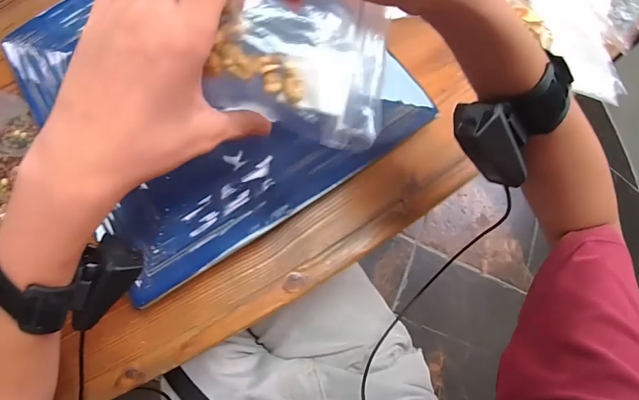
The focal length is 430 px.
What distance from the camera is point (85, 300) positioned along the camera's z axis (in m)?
0.23

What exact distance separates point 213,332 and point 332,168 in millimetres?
168

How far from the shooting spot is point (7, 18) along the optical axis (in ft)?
1.17

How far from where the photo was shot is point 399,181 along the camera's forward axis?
1.251ft

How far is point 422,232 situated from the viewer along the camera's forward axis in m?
1.19

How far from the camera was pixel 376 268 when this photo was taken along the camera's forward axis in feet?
3.69

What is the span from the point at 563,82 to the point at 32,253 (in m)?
0.33

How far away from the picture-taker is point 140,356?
1.001 feet

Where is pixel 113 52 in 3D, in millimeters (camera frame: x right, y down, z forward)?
(-95, -72, 177)

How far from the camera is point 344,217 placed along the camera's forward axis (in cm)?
36.3

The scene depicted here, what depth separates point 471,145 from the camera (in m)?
0.25

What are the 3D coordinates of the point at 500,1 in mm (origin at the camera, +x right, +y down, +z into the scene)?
(108, -108, 204)

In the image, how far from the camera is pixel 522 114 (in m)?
0.25

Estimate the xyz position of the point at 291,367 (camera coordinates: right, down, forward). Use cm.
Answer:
(-2.4, 18.1, 43.5)
